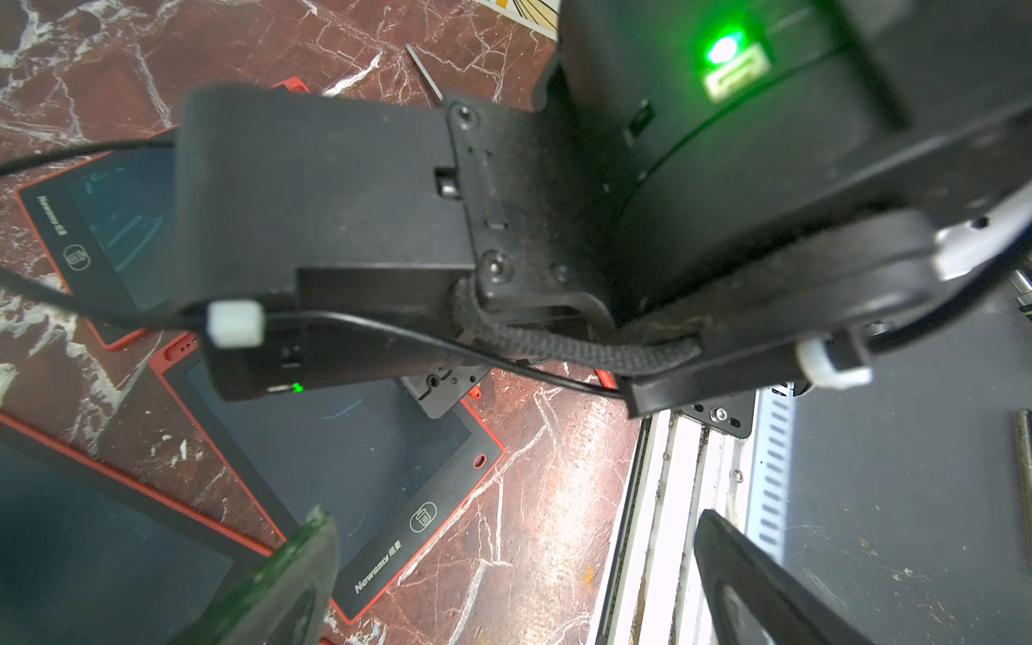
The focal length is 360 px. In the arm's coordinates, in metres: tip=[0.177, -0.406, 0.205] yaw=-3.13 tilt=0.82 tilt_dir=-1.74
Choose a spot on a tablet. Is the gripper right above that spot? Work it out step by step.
Tablet: pixel (345, 449)
Where the gripper would land: (467, 479)
Error right in the image ≈ -0.089 m
Error up in the image ≈ 0.021 m
Image right, in the arm's axes = (cos(yaw), sin(yaw)) = (cos(-3.13), sin(-3.13)) = (-1.000, -0.012)
Image up, in the arm's axes = (-sin(yaw), cos(yaw)) = (0.012, -1.000)
Move = error right × image right + error up × image up = -0.089 × (-1.000, -0.012) + 0.021 × (0.012, -1.000) = (0.089, -0.020) m
New position = tip + move = (0.177, -0.406) + (0.089, -0.020) = (0.266, -0.426) m
Distance to move = √(0.089² + (-0.020)²) = 0.091 m
Lined up (within 0.02 m)? 0.091 ≥ 0.02, so no
